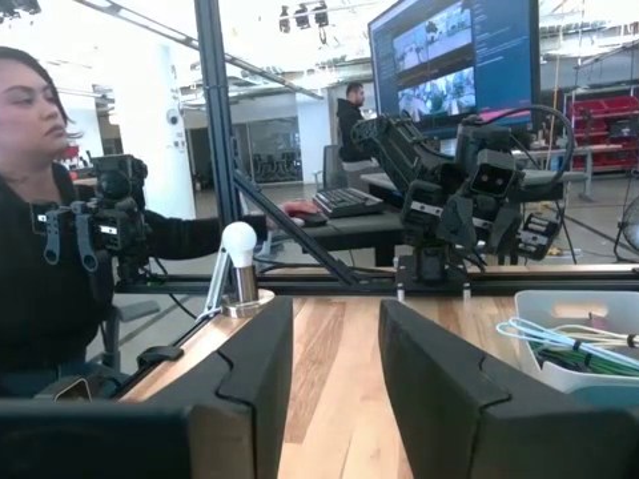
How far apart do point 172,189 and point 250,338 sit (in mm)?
4152

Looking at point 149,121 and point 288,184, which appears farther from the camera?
point 288,184

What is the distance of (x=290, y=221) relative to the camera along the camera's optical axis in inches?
30.96

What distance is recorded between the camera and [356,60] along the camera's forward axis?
16.113ft

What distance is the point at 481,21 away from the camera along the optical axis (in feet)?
3.324

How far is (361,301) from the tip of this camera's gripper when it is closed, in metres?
0.646

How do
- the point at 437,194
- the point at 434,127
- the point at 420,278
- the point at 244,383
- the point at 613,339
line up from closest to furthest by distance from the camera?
1. the point at 244,383
2. the point at 613,339
3. the point at 437,194
4. the point at 420,278
5. the point at 434,127

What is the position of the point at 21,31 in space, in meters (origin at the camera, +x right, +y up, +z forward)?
(-2.651, 1.856, 3.692)

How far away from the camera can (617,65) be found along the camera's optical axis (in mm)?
4758

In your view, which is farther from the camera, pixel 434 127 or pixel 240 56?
pixel 240 56

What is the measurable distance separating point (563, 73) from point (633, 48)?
69.3 centimetres

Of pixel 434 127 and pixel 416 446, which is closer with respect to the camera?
pixel 416 446

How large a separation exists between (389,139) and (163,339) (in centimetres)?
52.6

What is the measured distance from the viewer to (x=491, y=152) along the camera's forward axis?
54.5 centimetres

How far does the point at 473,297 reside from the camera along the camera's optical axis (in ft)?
2.390

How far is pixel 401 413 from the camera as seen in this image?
0.089m

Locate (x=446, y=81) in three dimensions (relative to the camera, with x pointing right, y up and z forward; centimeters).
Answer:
(33.2, 41.4, 115.0)

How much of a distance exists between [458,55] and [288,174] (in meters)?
4.025

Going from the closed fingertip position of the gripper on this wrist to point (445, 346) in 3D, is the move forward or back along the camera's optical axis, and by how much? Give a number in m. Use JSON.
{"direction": "back", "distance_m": 0.032}

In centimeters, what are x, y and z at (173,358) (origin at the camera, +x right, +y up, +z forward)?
(-19.8, -16.2, 57.6)

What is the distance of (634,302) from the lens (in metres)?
0.484

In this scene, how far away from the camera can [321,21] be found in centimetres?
479.4

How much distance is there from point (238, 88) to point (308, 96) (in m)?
0.793

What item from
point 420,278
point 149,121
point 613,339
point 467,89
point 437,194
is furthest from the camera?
point 149,121

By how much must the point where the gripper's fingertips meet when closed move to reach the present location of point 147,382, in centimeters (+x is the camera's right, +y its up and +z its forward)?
(-21.8, -15.7, 41.1)

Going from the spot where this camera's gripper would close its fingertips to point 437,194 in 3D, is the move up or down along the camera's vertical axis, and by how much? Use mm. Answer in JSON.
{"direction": "up", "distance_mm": 76}

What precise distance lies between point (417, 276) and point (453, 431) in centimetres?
70.9
